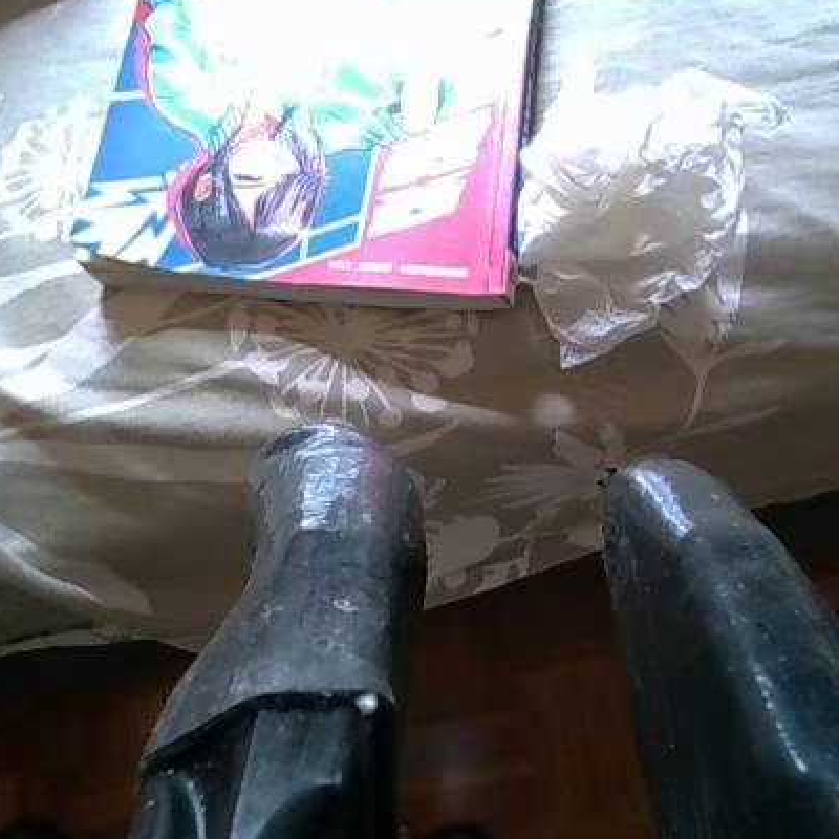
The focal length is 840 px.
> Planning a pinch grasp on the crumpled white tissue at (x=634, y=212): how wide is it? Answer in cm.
7.4 cm
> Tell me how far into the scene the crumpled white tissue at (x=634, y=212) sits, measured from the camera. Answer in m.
0.290 m
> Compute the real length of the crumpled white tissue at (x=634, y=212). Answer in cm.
11.4 cm
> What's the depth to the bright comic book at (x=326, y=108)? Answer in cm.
29.7 cm
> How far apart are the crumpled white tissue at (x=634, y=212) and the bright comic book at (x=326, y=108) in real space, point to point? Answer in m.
0.115 m
